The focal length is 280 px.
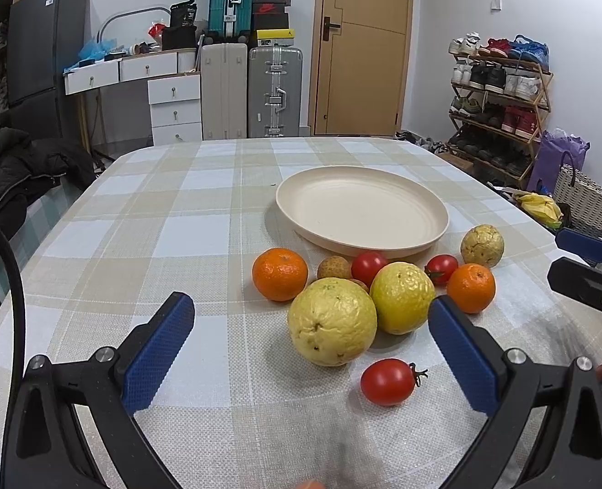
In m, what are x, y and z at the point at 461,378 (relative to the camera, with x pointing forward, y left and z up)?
(0.075, -0.052, -0.046)

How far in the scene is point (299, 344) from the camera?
171 millimetres

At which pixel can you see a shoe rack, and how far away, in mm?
[496, 110], 1406 mm

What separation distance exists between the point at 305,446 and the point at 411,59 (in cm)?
309.2

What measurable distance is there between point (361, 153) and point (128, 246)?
1.721 ft

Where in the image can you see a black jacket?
[10, 174]

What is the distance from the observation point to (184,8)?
4.148ft

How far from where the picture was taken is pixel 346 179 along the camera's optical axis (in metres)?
0.446

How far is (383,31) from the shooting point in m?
2.024

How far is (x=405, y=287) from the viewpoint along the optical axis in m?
0.194

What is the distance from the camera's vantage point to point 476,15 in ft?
4.466

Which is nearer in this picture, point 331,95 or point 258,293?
point 258,293

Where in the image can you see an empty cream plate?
(432, 206)

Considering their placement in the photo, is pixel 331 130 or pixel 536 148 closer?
pixel 536 148

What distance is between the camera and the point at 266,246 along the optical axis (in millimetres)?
314

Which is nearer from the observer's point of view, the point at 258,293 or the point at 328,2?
the point at 258,293

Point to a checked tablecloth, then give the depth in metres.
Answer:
(143, 218), 0.342 metres

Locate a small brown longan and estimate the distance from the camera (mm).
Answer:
[334, 268], 247 mm

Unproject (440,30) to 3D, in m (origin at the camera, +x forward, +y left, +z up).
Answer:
(1.801, -1.297, 1.948)

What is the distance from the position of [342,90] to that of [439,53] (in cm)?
102.2

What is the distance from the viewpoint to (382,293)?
20.1 centimetres

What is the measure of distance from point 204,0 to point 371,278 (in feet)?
8.183
